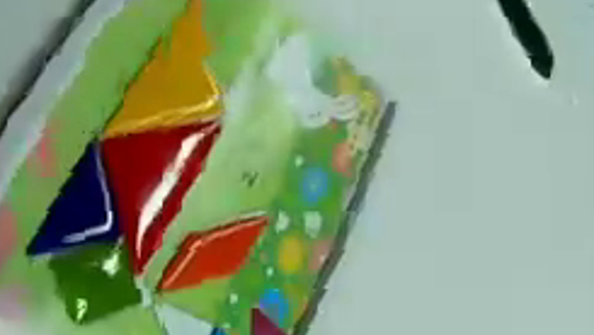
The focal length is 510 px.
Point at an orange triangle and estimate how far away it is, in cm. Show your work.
Position in the image: (173, 91)
Edges: (148, 63), (220, 112)
Apparent size = √((220 − 148)² + (112 − 63)²) = 87 px
Actual size ≈ 4.2 cm
Distance from the camera = focal length × actual size ÷ apparent size = 510 × 4.2 ÷ 87 = 24.6 cm
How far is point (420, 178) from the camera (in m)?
0.35
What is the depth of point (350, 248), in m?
0.31
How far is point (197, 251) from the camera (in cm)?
22.9
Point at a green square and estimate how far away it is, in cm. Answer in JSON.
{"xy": [93, 277], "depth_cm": 19.9}
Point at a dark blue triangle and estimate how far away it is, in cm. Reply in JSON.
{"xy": [81, 217], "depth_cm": 20.0}
